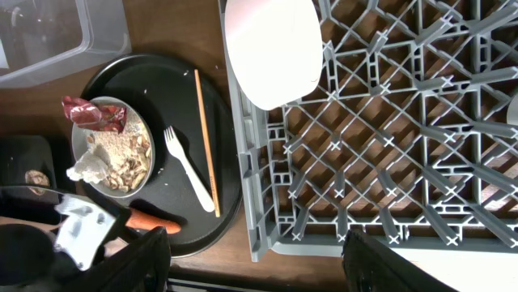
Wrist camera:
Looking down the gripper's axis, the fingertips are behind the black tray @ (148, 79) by 38.3 cm.
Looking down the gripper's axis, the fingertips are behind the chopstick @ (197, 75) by 33.2 cm.
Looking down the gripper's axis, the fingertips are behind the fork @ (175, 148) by 33.1 cm.
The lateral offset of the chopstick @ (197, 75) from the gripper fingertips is 9.2 cm left.
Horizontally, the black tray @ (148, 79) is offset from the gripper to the left.
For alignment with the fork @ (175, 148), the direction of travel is left.
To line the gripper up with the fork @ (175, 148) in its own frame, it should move 14.1 cm left and 11.9 cm down.
